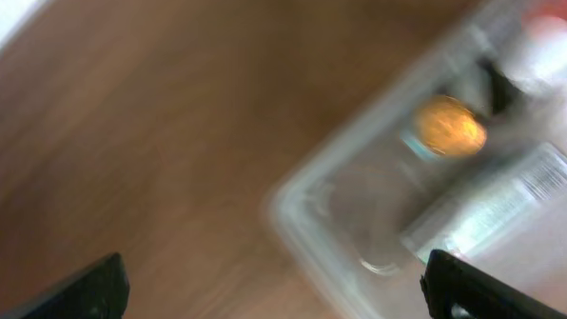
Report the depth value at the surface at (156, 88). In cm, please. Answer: around 33.2 centimetres
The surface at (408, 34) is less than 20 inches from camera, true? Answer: yep
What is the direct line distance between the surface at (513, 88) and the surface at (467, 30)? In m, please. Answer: around 0.065 metres
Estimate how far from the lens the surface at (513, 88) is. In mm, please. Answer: around 271 millimetres
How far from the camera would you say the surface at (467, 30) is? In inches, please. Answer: around 11.0 inches
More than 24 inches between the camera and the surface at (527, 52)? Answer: nope
